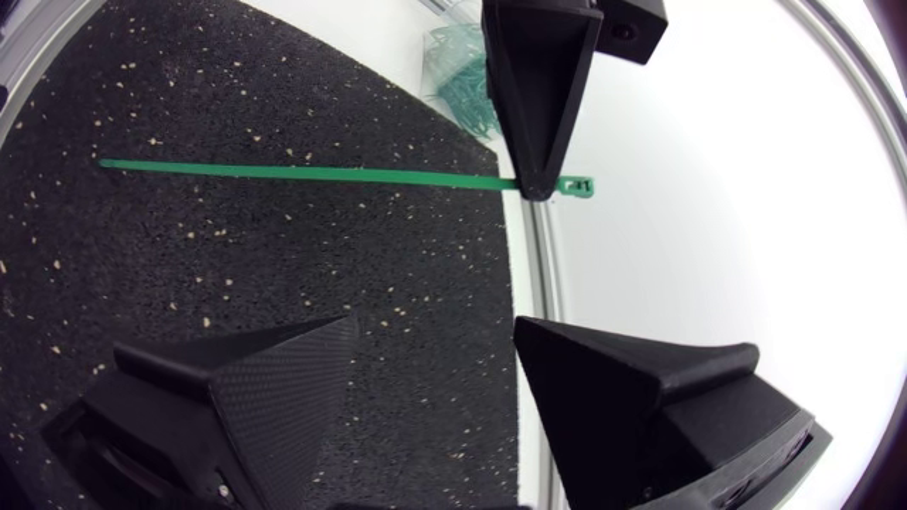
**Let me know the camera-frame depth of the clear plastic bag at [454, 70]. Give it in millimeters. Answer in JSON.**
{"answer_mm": 378}

